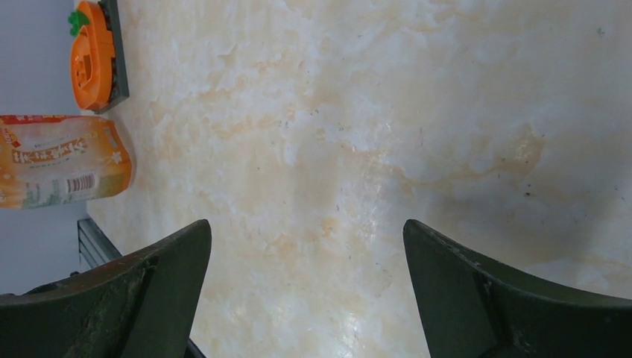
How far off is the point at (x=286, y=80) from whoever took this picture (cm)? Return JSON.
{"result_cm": 21.4}
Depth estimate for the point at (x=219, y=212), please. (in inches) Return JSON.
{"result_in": 11.4}
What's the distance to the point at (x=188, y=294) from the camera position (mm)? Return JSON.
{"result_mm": 119}
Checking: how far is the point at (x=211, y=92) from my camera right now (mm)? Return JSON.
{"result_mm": 277}
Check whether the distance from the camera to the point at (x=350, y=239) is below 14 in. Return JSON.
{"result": true}
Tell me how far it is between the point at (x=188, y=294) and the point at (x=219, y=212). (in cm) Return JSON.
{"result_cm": 17.5}
